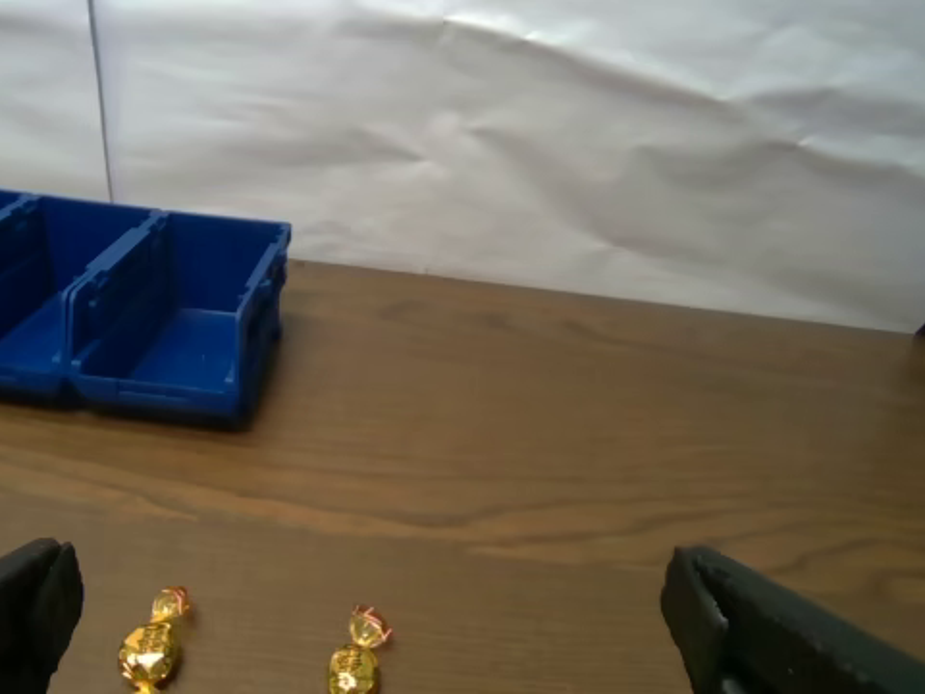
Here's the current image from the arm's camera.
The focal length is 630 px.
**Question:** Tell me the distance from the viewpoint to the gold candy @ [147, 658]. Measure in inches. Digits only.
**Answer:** 9.7

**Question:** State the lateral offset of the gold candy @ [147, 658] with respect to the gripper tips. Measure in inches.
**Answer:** 3.6 to the left

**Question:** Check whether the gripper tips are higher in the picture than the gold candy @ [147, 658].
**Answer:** yes

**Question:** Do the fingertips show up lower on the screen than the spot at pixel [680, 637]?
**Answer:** no

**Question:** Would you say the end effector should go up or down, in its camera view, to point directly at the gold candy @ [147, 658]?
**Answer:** down

